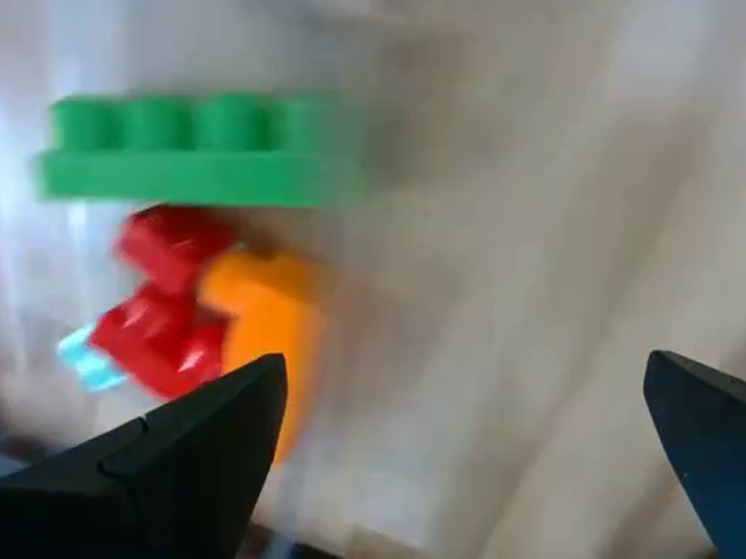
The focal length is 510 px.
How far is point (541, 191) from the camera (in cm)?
19.2
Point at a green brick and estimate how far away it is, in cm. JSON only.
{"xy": [224, 149], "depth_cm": 18.0}
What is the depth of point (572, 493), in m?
0.251
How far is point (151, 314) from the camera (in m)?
0.224
